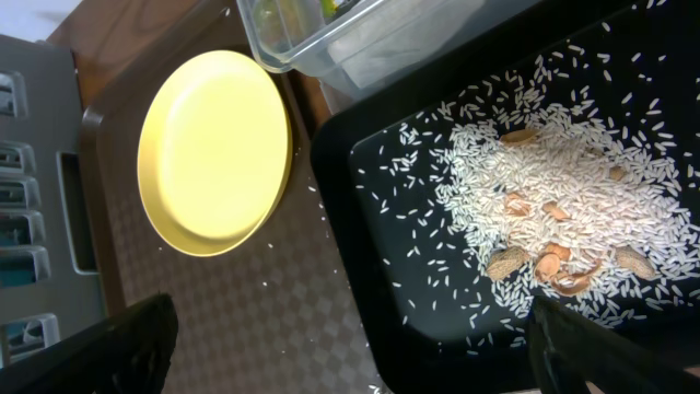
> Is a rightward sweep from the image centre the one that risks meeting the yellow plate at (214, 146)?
No
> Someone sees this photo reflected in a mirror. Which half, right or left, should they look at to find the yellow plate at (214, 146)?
Right
